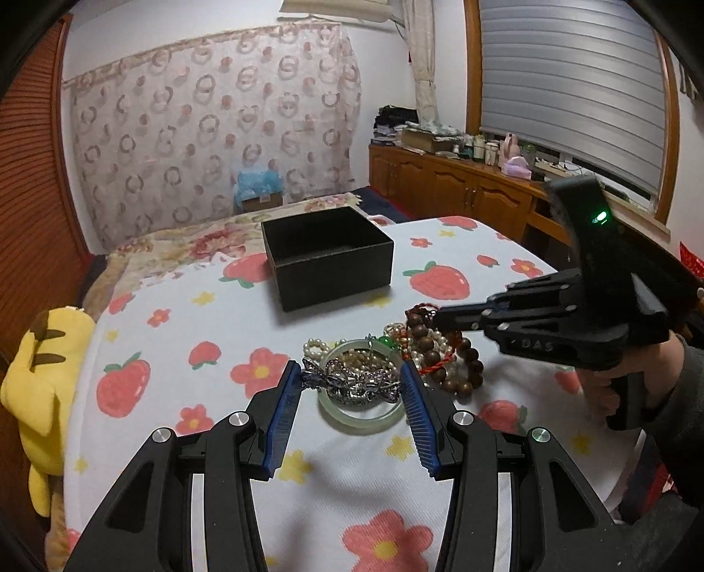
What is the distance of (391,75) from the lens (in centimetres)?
174.5

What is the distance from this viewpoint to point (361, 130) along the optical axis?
1.997 metres

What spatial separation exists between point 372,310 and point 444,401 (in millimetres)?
194

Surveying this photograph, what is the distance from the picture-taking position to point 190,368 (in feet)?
0.715

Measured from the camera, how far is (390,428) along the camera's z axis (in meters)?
0.180

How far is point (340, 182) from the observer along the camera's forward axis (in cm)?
213.5

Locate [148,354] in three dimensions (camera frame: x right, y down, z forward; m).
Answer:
(-0.219, 0.059, 0.227)

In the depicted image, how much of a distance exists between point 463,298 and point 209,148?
2.043 metres

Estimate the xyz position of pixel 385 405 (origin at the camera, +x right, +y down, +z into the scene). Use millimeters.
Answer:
(26, 81, 196)

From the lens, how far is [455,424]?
74mm

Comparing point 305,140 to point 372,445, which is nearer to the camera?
point 372,445

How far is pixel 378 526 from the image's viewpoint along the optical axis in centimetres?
12.3

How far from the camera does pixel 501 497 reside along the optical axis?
0.410 feet

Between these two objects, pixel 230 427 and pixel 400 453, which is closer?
pixel 230 427

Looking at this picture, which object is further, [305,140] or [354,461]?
[305,140]

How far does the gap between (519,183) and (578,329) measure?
1350 mm

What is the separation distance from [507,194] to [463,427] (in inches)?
57.55
